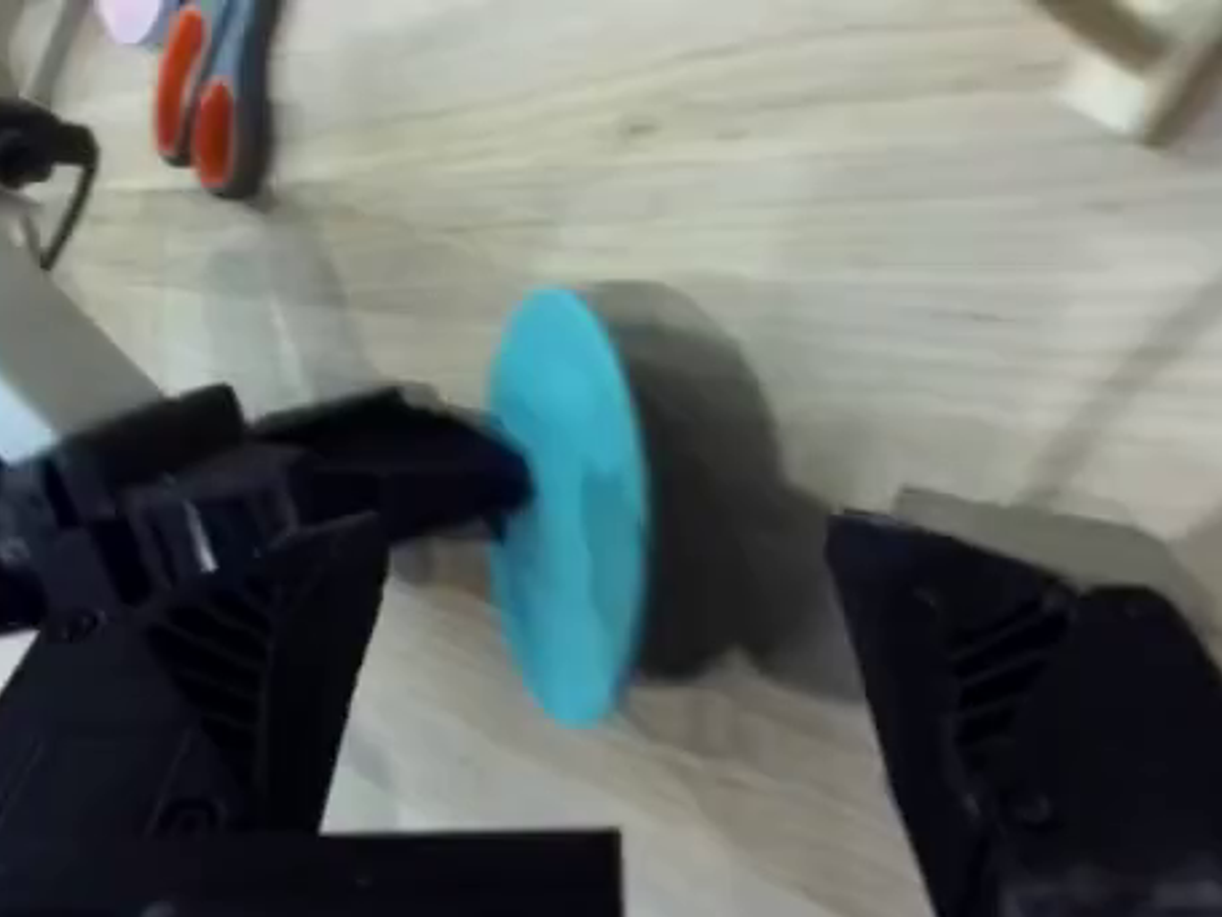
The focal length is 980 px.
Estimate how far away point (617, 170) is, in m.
0.269
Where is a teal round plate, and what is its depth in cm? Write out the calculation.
Pixel: (572, 548)
Edge pixels: (567, 293), (573, 724)
Span in the image = √((573 − 567)² + (724 − 293)²) = 431 px
Physical span ≈ 11.2 cm
Distance = focal length × physical span ÷ span in the image = 980 × 11.2 ÷ 431 = 25.5 cm
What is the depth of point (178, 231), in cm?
45.0
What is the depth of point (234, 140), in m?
0.385
